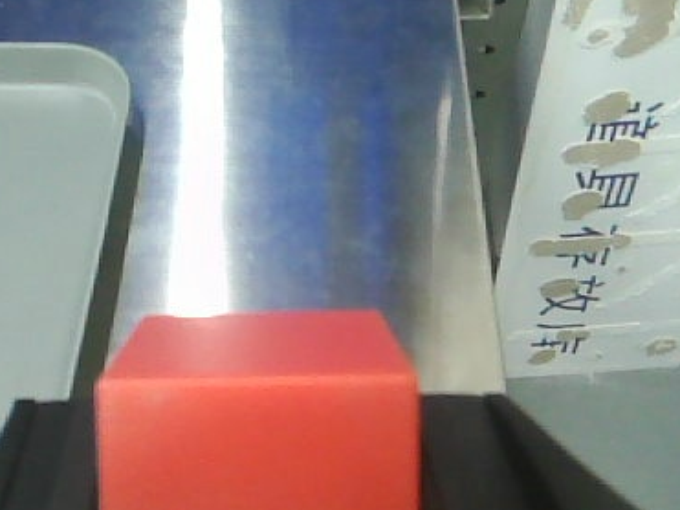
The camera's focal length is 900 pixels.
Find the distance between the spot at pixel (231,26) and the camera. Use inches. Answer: About 16.1in.
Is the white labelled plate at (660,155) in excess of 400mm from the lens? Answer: Yes.
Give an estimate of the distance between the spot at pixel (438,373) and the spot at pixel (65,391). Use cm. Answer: About 12.2cm.
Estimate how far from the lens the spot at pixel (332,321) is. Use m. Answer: About 0.112m.
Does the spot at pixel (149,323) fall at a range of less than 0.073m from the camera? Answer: No.
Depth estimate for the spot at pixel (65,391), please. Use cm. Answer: About 28.8cm.
